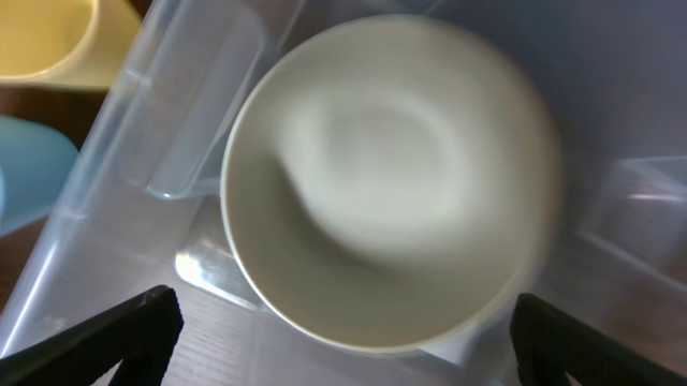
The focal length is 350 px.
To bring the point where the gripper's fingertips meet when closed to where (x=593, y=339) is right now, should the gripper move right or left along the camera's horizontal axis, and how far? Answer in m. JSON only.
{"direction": "right", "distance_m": 0.049}

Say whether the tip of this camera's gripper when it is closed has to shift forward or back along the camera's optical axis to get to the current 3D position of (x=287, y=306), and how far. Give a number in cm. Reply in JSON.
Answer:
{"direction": "forward", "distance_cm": 8.8}

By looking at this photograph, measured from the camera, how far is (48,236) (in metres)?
0.23

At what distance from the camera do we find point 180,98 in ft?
0.44

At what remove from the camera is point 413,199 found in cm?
23.5

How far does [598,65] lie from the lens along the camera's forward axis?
0.27m

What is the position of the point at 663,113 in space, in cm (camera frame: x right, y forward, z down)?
(26.1, 27.9, -6.3)

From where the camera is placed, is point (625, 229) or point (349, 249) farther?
point (625, 229)

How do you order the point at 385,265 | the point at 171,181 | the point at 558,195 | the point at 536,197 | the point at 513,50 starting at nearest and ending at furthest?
the point at 171,181 → the point at 536,197 → the point at 385,265 → the point at 513,50 → the point at 558,195

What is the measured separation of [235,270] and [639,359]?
23.5cm

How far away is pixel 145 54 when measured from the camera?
11.7cm

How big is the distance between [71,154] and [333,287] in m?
0.19

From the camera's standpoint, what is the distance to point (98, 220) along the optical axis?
239mm

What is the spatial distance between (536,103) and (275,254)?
22.4cm

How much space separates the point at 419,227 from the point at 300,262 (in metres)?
0.08

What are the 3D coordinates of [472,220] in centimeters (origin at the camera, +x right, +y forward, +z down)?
(8.6, 22.5, 1.9)

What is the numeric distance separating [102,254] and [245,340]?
0.391 feet

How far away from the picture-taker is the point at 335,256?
0.740 ft

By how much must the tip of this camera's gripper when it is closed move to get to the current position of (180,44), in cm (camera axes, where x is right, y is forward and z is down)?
(-5.5, 2.5, -8.6)

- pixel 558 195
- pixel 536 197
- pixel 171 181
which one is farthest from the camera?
pixel 558 195

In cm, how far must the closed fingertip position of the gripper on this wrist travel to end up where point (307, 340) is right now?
19.4

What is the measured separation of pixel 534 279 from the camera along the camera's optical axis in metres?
0.29

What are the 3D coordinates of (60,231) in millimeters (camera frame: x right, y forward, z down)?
(-190, 235, 27)

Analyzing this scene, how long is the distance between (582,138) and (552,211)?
6.2 cm

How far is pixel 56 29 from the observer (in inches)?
8.53

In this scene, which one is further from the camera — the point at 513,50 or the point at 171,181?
the point at 513,50

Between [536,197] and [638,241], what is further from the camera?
[638,241]
